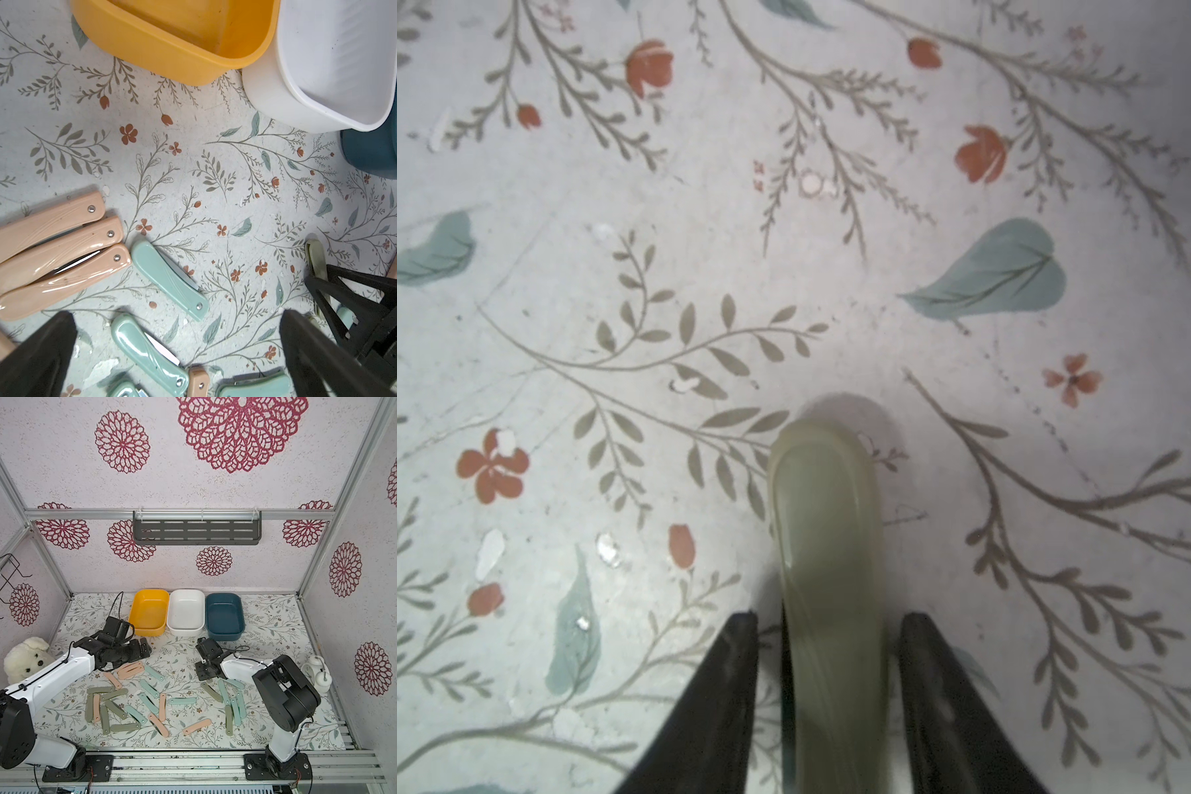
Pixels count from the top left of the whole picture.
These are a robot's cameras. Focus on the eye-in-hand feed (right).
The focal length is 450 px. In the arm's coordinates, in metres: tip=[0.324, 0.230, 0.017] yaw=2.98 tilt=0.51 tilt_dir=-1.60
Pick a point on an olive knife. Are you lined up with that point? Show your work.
Olive knife: at (827, 523)
Going straight down, the gripper lands at: (830, 641)
Gap right in the image ≈ -0.001 m
Gap up in the image ≈ 0.023 m
Image right, in the arm's axes = (cos(yaw), sin(yaw)) = (cos(2.98), sin(2.98)) = (-0.987, 0.161)
Image up, in the arm's axes = (-sin(yaw), cos(yaw)) = (-0.161, -0.987)
Move = gap right · image right + gap up · image up = -0.001 · (-0.987, 0.161) + 0.023 · (-0.161, -0.987) = (-0.003, -0.023) m
Goal = tip + move = (0.324, 0.230) + (-0.003, -0.023) = (0.321, 0.207) m
Distance to move = √((-0.003)² + (-0.023)²) = 0.023 m
Lined up (within 0.02 m)? 0.023 ≥ 0.02, so no
